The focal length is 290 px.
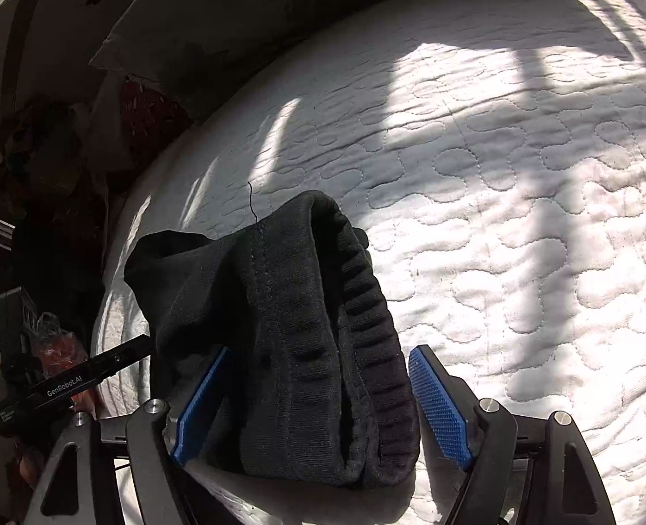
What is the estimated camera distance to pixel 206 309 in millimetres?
118

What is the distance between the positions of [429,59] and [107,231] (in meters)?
0.843

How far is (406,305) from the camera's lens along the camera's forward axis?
0.123m

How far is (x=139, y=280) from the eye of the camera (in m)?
0.172

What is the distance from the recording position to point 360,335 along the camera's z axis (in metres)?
0.111

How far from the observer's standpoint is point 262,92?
0.944 ft

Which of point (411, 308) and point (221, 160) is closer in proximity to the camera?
point (411, 308)

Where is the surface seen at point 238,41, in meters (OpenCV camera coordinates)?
(-0.120, -0.319, 0.305)

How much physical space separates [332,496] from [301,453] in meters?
0.072

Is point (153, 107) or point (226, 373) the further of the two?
point (153, 107)

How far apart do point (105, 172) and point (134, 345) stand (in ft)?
2.441

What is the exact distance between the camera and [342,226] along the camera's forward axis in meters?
0.120

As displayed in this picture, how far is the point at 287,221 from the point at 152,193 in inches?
18.92

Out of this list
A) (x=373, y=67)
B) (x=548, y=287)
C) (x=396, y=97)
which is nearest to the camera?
(x=548, y=287)

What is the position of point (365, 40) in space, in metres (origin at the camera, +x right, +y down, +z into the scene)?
(0.041, -0.209, 0.206)

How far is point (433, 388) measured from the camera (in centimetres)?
8.4

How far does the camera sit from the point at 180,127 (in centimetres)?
56.3
